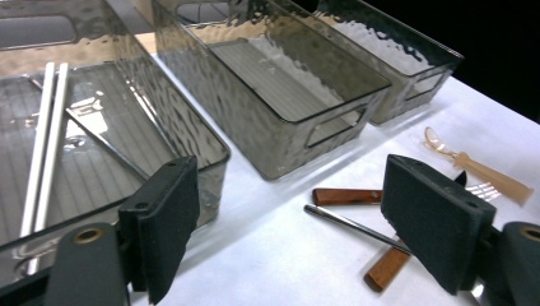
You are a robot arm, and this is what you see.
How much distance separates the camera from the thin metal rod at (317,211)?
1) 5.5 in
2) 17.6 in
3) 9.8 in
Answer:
3
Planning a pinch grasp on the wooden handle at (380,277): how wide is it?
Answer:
0.6 in.
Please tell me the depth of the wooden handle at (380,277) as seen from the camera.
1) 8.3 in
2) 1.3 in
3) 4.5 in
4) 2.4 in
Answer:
1
